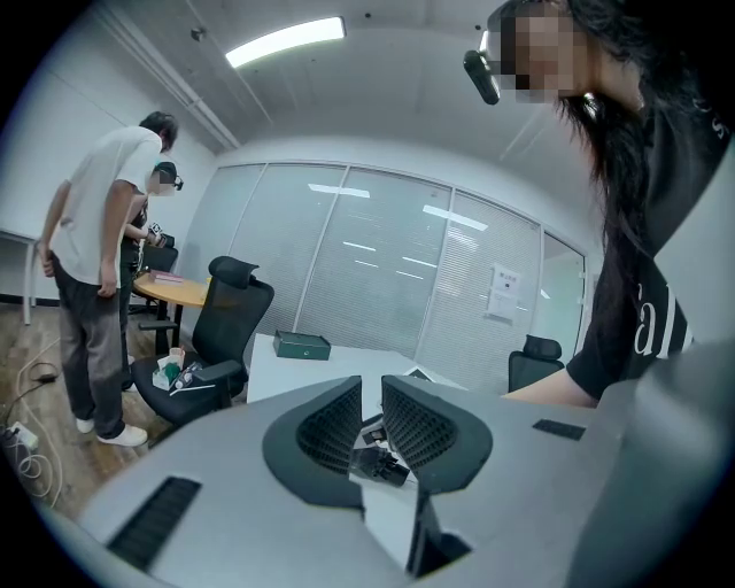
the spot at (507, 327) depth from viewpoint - 1.29 m.
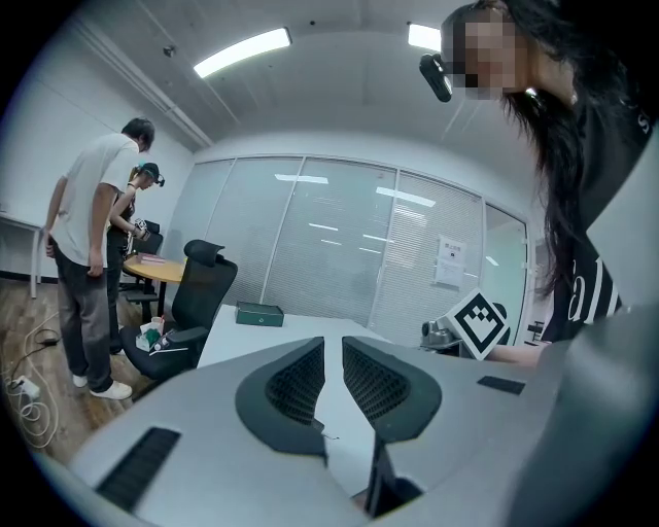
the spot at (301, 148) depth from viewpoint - 1.61 m.
